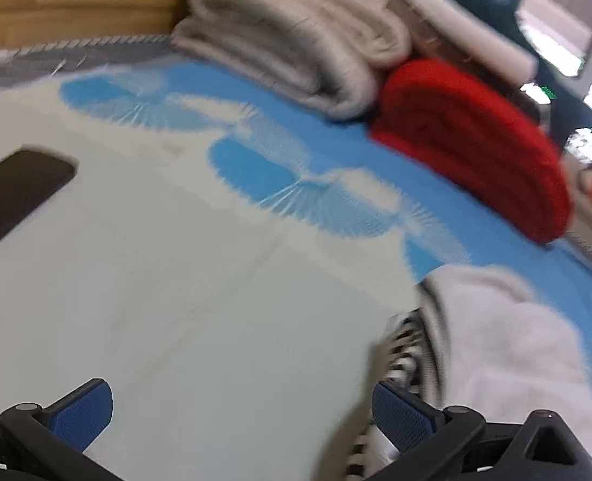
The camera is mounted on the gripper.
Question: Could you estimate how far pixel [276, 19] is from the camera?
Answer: approximately 35.3 inches

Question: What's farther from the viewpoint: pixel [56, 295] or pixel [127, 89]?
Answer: pixel [127, 89]

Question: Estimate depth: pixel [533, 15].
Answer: approximately 71.3 inches

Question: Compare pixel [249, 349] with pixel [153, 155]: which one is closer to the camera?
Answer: pixel [249, 349]

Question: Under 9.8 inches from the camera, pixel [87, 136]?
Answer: no

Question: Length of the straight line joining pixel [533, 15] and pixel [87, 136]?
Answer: approximately 98.2 inches

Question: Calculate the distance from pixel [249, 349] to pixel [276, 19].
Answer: approximately 34.2 inches

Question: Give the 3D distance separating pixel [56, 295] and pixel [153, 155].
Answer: approximately 10.7 inches

